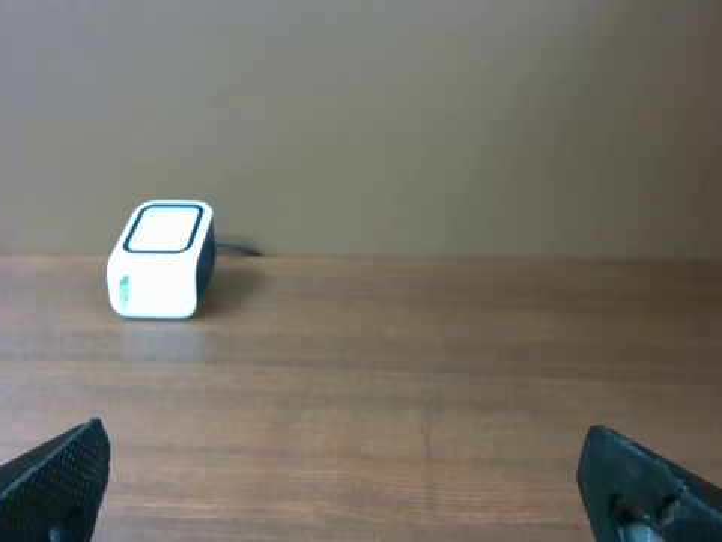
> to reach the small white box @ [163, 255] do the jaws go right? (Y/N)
N
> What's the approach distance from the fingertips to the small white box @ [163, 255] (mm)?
Looks like 375 millimeters.
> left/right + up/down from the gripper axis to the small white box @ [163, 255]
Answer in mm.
Shift 184 millimeters left and 118 millimeters down.
